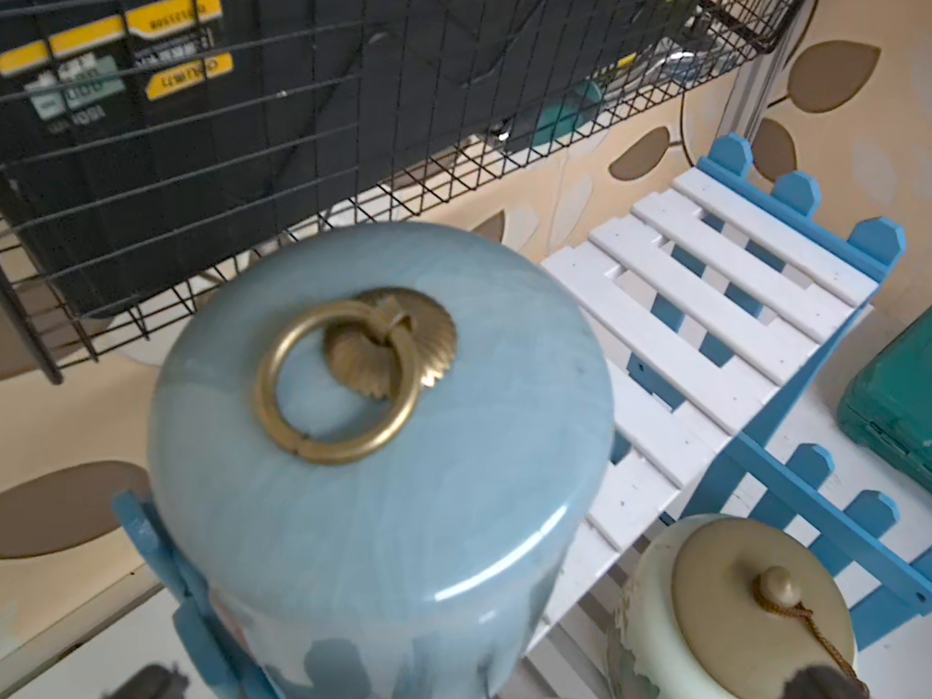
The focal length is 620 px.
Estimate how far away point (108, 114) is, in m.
0.117
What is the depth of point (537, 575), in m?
0.096
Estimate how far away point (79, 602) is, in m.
0.433
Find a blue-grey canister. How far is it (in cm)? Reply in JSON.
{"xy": [374, 486], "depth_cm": 8.8}
